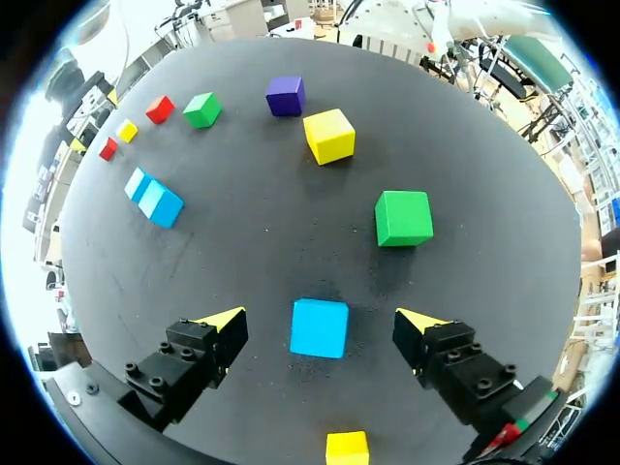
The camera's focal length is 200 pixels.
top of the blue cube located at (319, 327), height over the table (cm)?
3 centimetres

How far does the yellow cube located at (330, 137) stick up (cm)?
3 centimetres

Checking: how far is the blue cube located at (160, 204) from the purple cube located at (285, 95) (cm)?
15 centimetres

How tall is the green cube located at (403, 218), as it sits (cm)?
3 centimetres

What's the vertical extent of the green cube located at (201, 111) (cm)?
3 centimetres

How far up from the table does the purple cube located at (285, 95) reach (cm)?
3 centimetres

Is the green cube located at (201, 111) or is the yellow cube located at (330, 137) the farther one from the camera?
the green cube

